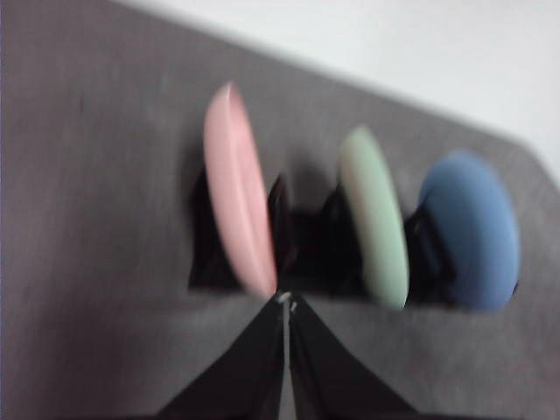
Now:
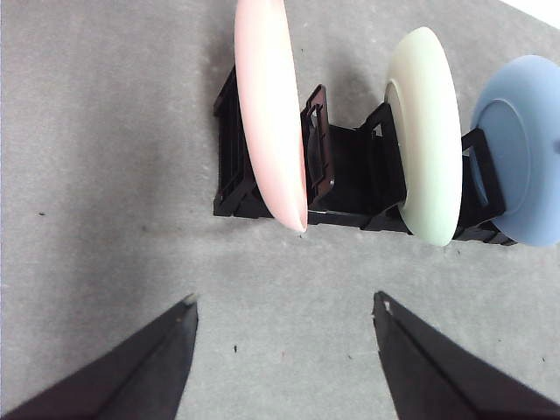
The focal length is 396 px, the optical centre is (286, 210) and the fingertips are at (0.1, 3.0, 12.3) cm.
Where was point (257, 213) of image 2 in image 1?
[230, 286]
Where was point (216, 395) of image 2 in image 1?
out of view
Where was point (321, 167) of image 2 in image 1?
[285, 240]
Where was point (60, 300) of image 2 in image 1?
[41, 372]
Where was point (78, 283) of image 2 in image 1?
[59, 355]
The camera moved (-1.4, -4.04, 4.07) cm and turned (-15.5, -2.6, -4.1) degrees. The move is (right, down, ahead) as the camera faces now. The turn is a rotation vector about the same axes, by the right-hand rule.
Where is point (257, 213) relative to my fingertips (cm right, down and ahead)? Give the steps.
Match in image 1: (230, 286)
Lens distortion: small
Without the rotation = (230, 286) rotated by (15.5, 2.6, 4.1) degrees = (248, 174)
Parallax in y = 174 - 213 = -39 px
Pixels from centre = 174 - 210 = -36 px
Depth = (focal length * move down - pixels from centre * move ahead) / parallax = (396 * (-4.04) - (-36) * 4.07) / (-39) = (-1599.84 - (-146.52)) / (-39) = -1453.32 / (-39) = 37.3 cm
Right of the camera = (x - centre x) * depth / focal length = (257 - 286) * 37.3 / 396 = -2.7 cm
Down from the camera = (y - centre y) * depth / focal length = (213 - 210) * 37.3 / 396 = 0.3 cm
From the fingertips = (right, down, depth) - fingertips = (-2.7, 0.3, 37.3) - (0.1, 3.0, 12.3) = (-2.8, -2.7, 25.0) cm
Is that point where the fingertips would close? no
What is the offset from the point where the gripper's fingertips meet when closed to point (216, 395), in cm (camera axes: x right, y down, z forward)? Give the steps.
Match in image 1: out of view, so can't triangulate
Depth by eye ~ 30.8 cm
Right of the camera = (x - centre x) * depth / focal length = (216 - 286) * 30.8 / 396 = -5.4 cm
Down from the camera = (y - centre y) * depth / focal length = (395 - 210) * 30.8 / 396 = 14.4 cm
From the fingertips = (right, down, depth) - fingertips = (-5.4, 14.4, 30.8) - (0.1, 3.0, 12.3) = (-5.5, 11.4, 18.5) cm
Is that point where the fingertips would close? no
